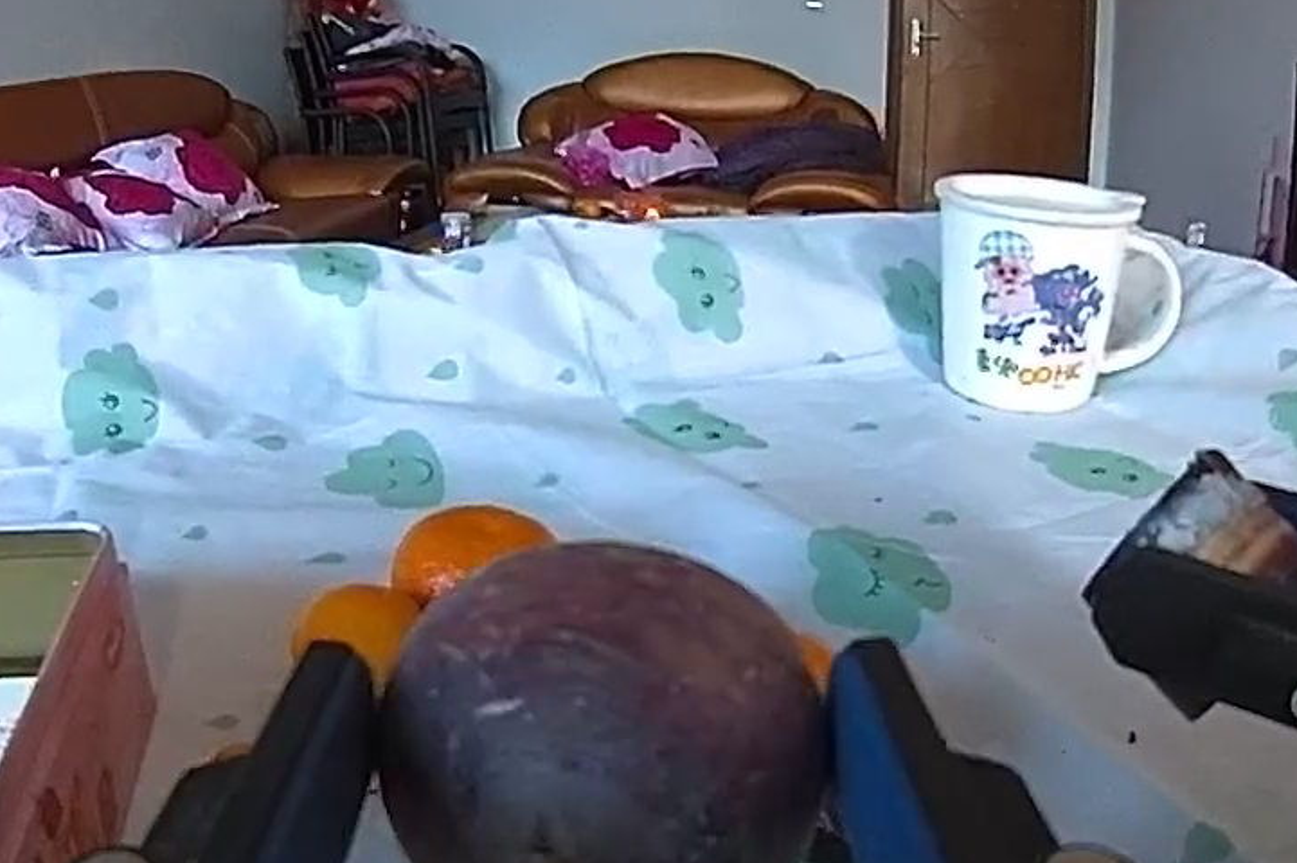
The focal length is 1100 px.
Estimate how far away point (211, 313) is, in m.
0.473
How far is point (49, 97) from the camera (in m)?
2.915
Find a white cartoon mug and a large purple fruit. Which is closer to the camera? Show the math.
White cartoon mug: pixel (1035, 256), depth ≈ 45.4 cm
Large purple fruit: pixel (605, 734), depth ≈ 10.2 cm
Compare the depths: 10.2 < 45.4
Closer: large purple fruit
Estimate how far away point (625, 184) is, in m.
3.634
